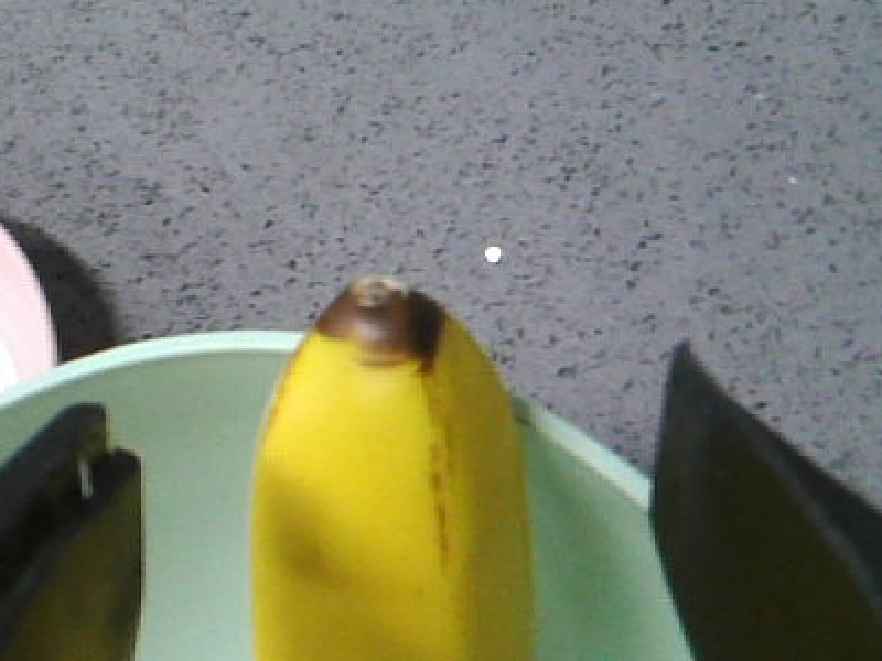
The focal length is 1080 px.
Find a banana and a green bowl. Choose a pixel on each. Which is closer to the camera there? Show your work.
Banana: pixel (391, 538), depth ≈ 14.2 cm
Green bowl: pixel (186, 399), depth ≈ 19.3 cm
Comparison: 14.2 < 19.3
Closer: banana
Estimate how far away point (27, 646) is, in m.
0.09
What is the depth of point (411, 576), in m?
0.14
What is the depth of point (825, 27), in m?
0.30
